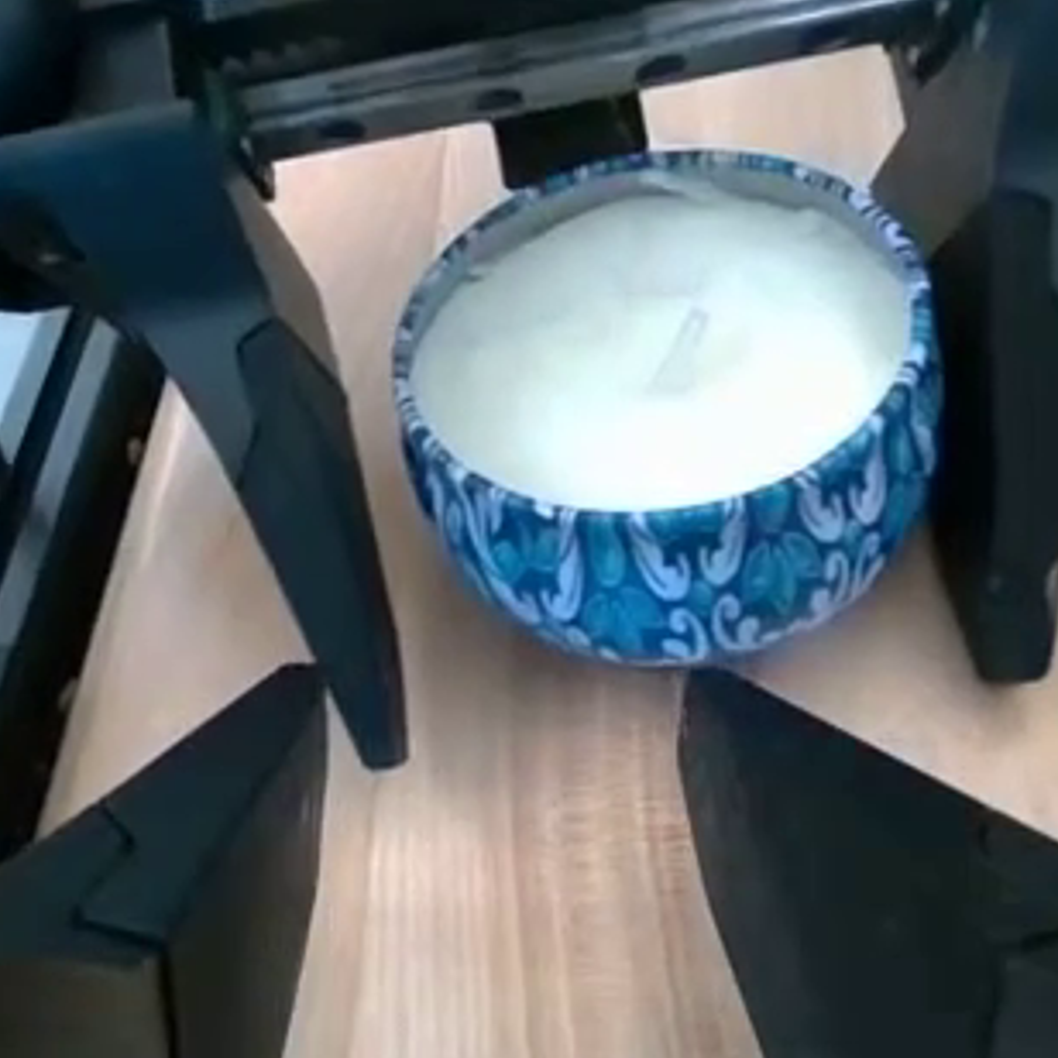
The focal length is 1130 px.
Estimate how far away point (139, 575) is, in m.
0.172
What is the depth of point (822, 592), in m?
0.118
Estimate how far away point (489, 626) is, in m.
0.149
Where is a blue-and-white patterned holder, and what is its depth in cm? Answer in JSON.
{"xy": [678, 585], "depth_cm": 11.6}
